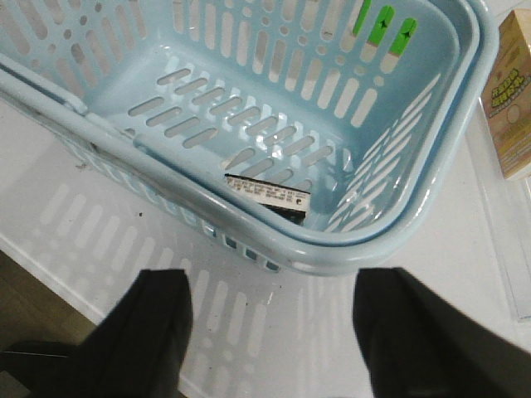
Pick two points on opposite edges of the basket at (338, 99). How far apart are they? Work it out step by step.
Physical size ≈ 21.3 cm
Opposite edges: (59, 137), (459, 137)
Apparent size = 459 − 59 = 400 px
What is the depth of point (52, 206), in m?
0.373
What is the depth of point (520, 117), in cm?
40.7
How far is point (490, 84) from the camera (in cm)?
45.3
